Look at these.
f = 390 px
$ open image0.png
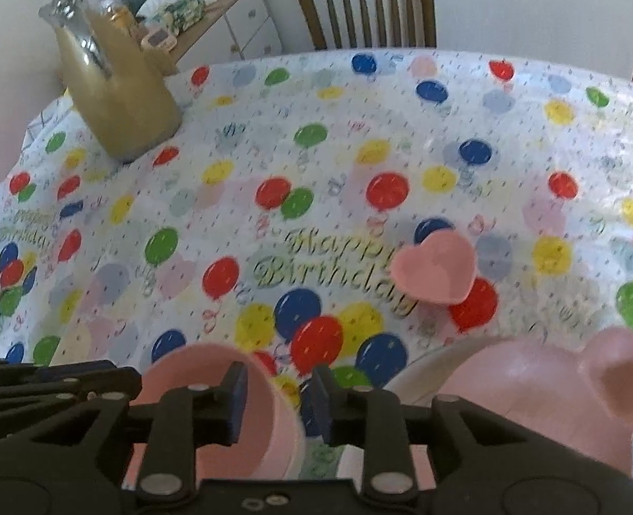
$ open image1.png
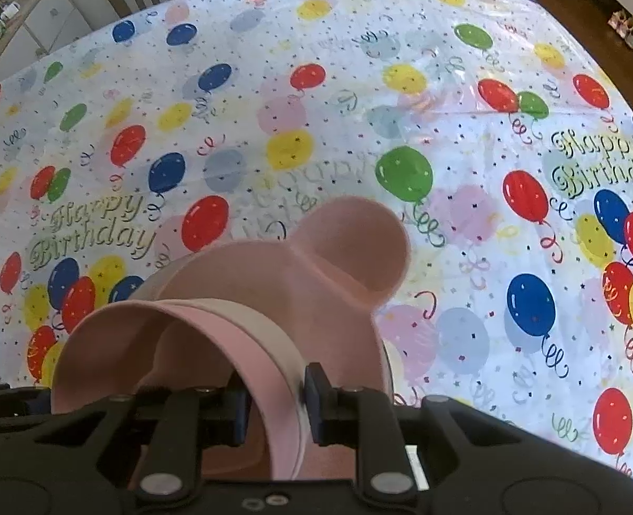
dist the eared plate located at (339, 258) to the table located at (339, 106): 7.2 in
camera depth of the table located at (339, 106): 13.7 in
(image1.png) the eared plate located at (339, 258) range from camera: 9.2 in
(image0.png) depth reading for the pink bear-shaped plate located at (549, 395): 8.9 in
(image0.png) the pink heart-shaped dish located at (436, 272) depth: 13.2 in
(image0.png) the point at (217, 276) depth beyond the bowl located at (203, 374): 8.3 in
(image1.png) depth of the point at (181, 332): 6.5 in
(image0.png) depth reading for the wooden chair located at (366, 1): 41.4 in
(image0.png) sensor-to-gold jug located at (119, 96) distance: 19.0 in
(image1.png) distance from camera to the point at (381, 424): 3.1 in
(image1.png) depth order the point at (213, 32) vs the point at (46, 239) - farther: the point at (213, 32)
